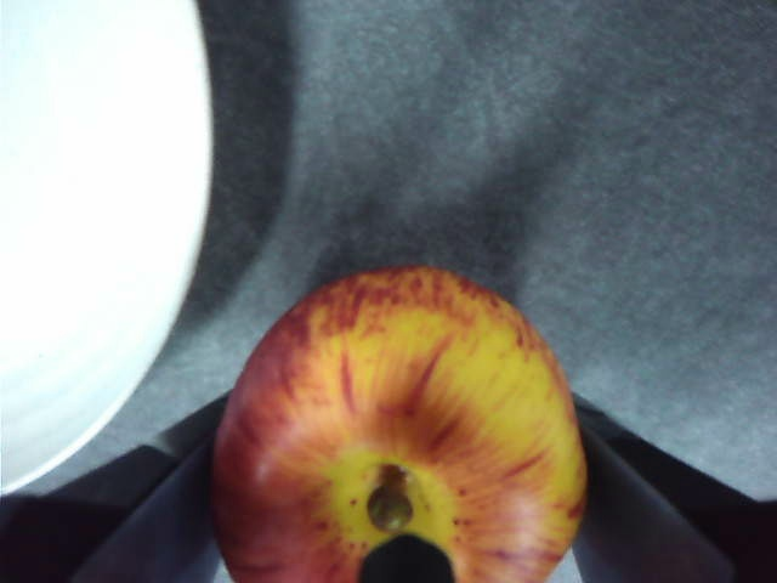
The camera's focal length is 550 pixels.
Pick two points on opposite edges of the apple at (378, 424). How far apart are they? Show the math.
Real size: about 6.1 cm
Endpoints: (220, 424), (577, 424)
Size in pixels = 577 - 220 = 357 px
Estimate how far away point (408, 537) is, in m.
0.066
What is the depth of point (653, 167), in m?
0.134
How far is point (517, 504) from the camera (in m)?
0.085
